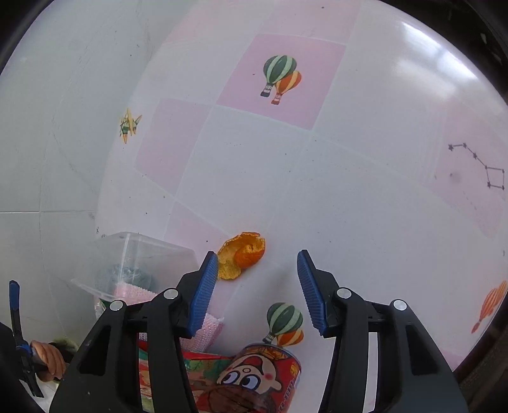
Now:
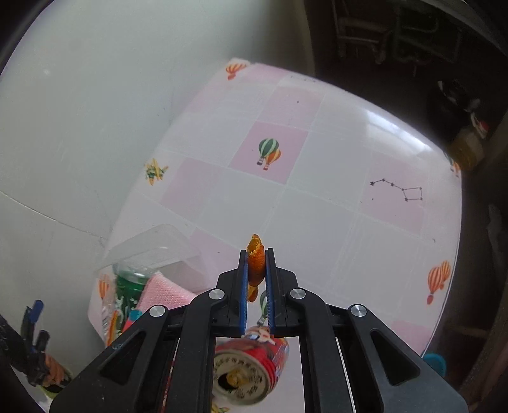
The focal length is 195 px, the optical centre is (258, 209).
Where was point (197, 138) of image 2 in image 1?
[174, 71]
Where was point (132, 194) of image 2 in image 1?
[109, 159]
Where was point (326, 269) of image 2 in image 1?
hidden
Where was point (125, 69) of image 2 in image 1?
out of view
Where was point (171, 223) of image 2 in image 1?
[148, 197]
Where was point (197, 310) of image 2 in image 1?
on the gripper
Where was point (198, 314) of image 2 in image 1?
on the gripper
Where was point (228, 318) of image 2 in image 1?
on the gripper
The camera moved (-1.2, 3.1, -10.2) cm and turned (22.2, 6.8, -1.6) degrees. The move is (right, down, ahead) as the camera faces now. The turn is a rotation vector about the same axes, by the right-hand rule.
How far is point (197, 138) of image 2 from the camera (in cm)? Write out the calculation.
Same point in image 1: (174, 71)
Lens distortion: too large to triangulate
Estimated depth: about 31.2 cm
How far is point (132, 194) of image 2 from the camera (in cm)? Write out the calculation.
Same point in image 1: (109, 159)
Lens distortion: too large to triangulate
Estimated depth: about 31.2 cm
